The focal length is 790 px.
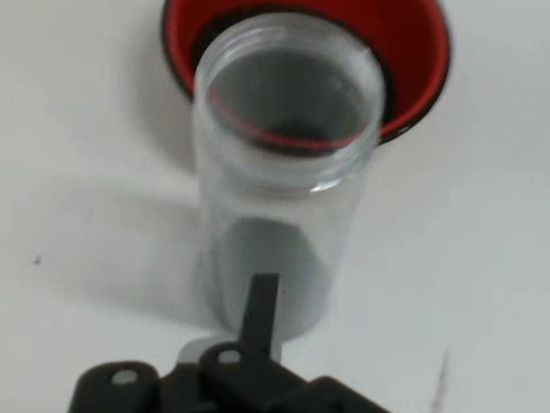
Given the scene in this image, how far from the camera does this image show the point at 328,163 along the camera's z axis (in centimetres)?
25.9

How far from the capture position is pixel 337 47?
0.875 feet

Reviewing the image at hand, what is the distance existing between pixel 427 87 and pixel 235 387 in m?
0.304

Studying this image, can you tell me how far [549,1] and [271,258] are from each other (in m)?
0.316

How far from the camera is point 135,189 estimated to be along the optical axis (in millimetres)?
436

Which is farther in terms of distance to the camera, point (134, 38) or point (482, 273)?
point (134, 38)

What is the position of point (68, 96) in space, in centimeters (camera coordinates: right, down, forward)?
(-11.7, -6.3, 46.1)

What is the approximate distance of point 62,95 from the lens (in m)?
0.461

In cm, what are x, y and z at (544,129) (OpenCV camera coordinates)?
(16.2, -4.7, 47.1)

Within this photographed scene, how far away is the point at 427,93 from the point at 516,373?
151 mm

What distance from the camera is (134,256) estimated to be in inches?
16.46

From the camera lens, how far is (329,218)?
291 mm

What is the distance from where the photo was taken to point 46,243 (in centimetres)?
41.9

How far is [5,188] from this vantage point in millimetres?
432

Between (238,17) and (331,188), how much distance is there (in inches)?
8.62

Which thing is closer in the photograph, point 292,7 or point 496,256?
point 496,256

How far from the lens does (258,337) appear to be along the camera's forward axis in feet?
0.494

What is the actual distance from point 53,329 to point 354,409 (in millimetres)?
311

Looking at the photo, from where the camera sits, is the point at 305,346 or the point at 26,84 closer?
the point at 305,346

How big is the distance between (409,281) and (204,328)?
0.111m

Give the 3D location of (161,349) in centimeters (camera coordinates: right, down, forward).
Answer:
(-5.6, 7.1, 39.7)
